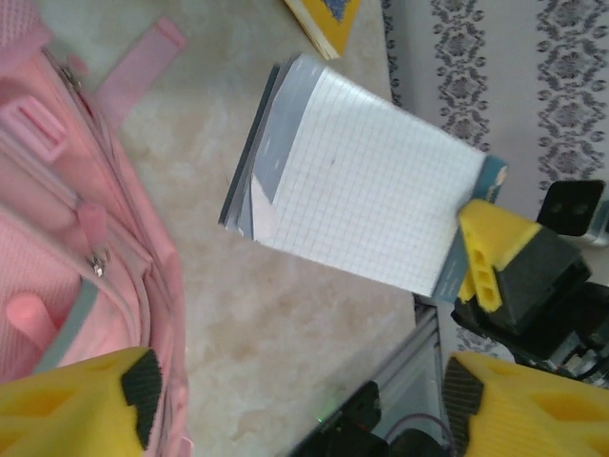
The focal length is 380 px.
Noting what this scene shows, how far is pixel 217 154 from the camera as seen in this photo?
0.345 metres

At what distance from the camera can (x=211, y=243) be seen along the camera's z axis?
346mm

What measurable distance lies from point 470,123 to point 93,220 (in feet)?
1.748

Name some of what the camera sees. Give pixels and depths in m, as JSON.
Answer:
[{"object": "bag", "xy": [57, 238], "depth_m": 0.179}, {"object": "notebook", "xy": [366, 205], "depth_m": 0.200}]

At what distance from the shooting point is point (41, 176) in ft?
0.631

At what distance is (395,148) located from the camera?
0.199 m

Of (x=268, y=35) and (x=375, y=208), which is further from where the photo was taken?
(x=268, y=35)

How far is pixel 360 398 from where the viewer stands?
1.696 feet

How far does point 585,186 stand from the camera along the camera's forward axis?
9.98 inches

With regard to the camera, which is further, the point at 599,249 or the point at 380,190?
the point at 599,249

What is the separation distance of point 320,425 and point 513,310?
1.140 feet

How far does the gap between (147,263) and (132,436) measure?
0.192m

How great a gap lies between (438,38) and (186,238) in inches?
18.78

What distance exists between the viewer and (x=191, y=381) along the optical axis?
33.9 cm

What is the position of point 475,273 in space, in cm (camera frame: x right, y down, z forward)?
(10.5, 2.5, 22.1)

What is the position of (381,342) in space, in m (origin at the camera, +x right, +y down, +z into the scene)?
(0.125, 0.167, 0.566)

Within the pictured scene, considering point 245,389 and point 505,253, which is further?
point 245,389

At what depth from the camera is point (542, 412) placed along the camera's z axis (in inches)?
2.47
